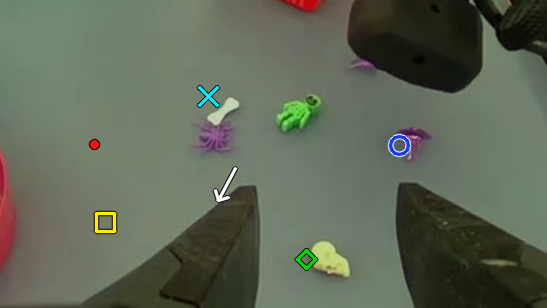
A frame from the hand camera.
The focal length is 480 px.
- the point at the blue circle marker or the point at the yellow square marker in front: the point at the yellow square marker
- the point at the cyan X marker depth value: 34.8 centimeters
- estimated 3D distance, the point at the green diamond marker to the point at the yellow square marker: 12.0 centimeters
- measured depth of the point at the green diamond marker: 29.0 centimeters
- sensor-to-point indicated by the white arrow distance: 30.5 centimeters
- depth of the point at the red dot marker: 31.9 centimeters
